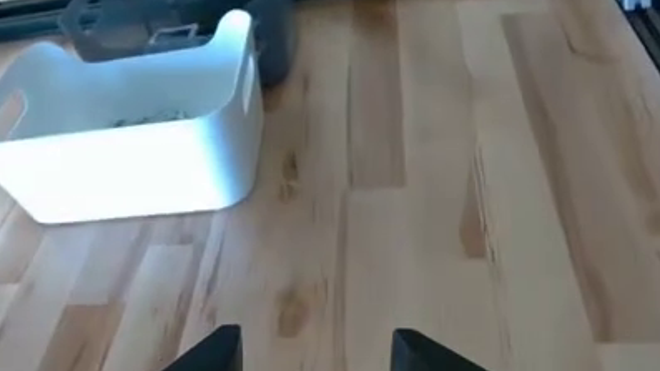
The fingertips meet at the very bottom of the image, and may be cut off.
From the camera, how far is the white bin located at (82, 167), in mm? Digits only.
362
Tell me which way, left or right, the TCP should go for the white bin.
left
